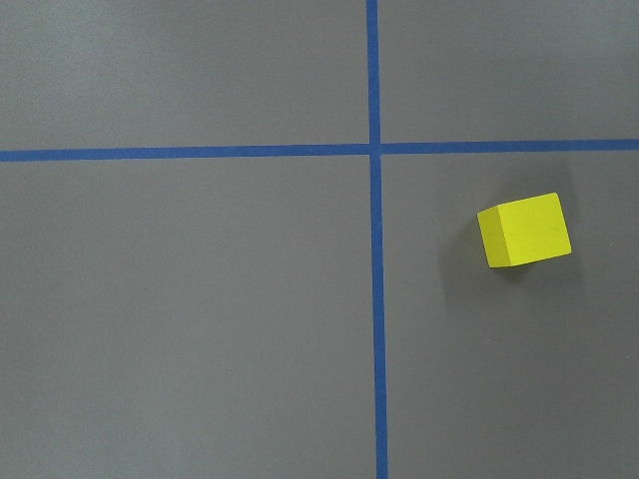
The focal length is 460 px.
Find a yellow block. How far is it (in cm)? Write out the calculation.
Location: (524, 230)
Edges: (483, 241), (565, 222)
Apparent size = sqrt((565 - 483)^2 + (241 - 222)^2) = 84 px
True size ≈ 6.6 cm
Depth = focal length * true size / apparent size = 460 * 6.6 / 84 = 36.1 cm
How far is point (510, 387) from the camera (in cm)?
40.8
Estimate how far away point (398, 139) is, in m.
0.419
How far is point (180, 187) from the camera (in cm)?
42.1
